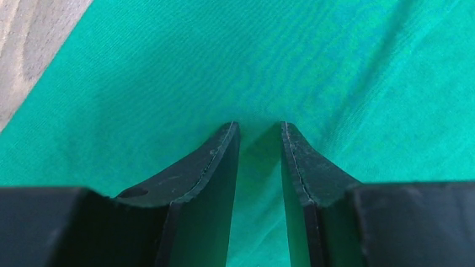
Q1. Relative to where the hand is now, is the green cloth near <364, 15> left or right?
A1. right

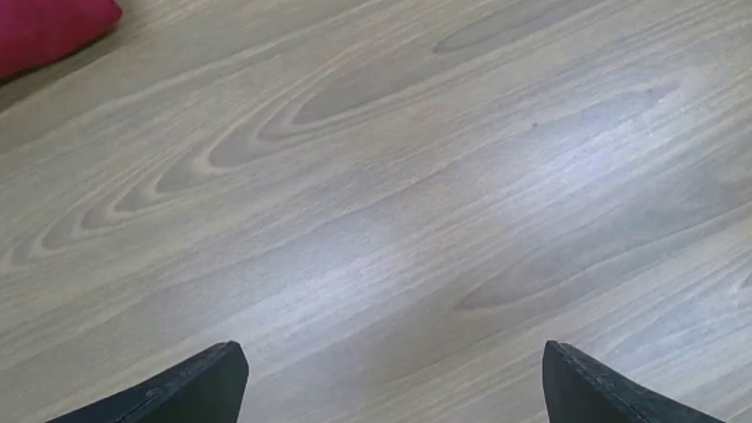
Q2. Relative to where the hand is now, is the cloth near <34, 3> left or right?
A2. left

